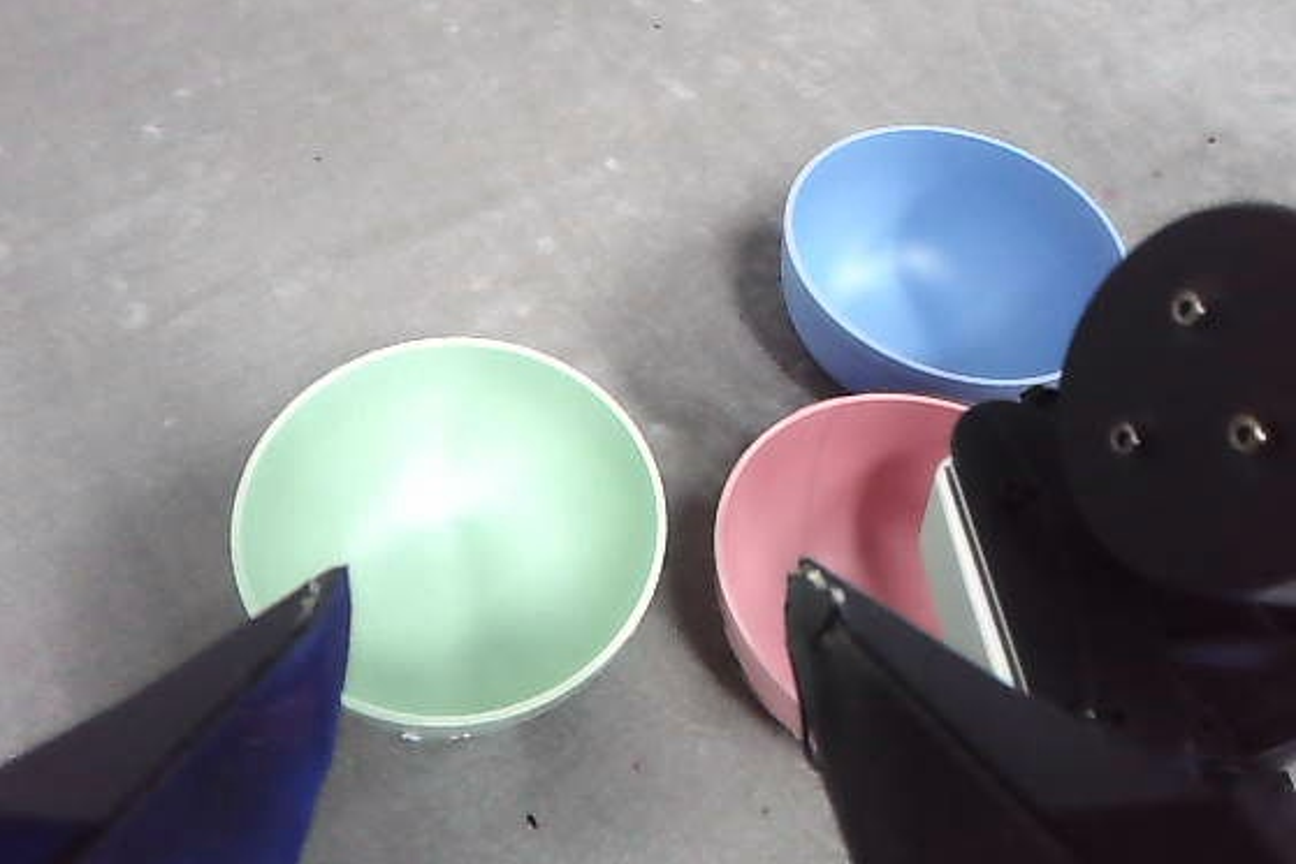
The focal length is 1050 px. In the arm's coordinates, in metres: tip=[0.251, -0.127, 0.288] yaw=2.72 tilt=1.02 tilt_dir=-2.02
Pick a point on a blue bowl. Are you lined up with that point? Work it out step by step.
Blue bowl: at (949, 255)
Spot straight below the gripper: below the image
Gap right in the image ≈ 0.200 m
Gap up in the image ≈ 0.311 m
Image right, in the arm's axes = (cos(yaw), sin(yaw)) = (cos(2.72), sin(2.72)) = (-0.912, 0.409)
Image up, in the arm's axes = (-sin(yaw), cos(yaw)) = (-0.409, -0.912)
Move = gap right · image right + gap up · image up = 0.200 · (-0.912, 0.409) + 0.311 · (-0.409, -0.912) = (-0.310, -0.202) m
New position = tip + move = (0.251, -0.127) + (-0.310, -0.202) = (-0.059, -0.329) m
Length of the move = √((-0.310)² + (-0.202)²) = 0.370 m
Lined up (within 0.02 m)? 0.370 ≥ 0.02, so no
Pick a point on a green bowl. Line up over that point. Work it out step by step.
Green bowl: at (450, 526)
Spot straight below the gripper: below the image
Gap right in the image ≈ -0.039 m
Gap up in the image ≈ 0.160 m
Image right, in the arm's axes = (cos(yaw), sin(yaw)) = (cos(2.72), sin(2.72)) = (-0.912, 0.409)
Image up, in the arm's axes = (-sin(yaw), cos(yaw)) = (-0.409, -0.912)
Move = gap right · image right + gap up · image up = -0.039 · (-0.912, 0.409) + 0.160 · (-0.409, -0.912) = (-0.030, -0.162) m
New position = tip + move = (0.251, -0.127) + (-0.030, -0.162) = (0.221, -0.289) m
Length of the move = √((-0.030)² + (-0.162)²) = 0.165 m
Lined up already (within 0.02 m)? 0.165 ≥ 0.02, so no
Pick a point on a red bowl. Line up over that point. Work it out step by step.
Red bowl: at (833, 526)
Spot straight below the gripper: below the image
Gap right in the image ≈ 0.122 m
Gap up in the image ≈ 0.165 m
Image right, in the arm's axes = (cos(yaw), sin(yaw)) = (cos(2.72), sin(2.72)) = (-0.912, 0.409)
Image up, in the arm's axes = (-sin(yaw), cos(yaw)) = (-0.409, -0.912)
Move = gap right · image right + gap up · image up = 0.122 · (-0.912, 0.409) + 0.165 · (-0.409, -0.912) = (-0.179, -0.101) m
New position = tip + move = (0.251, -0.127) + (-0.179, -0.101) = (0.072, -0.228) m
Length of the move = √((-0.179)² + (-0.101)²) = 0.206 m
Lined up already (within 0.02 m)? 0.206 ≥ 0.02, so no
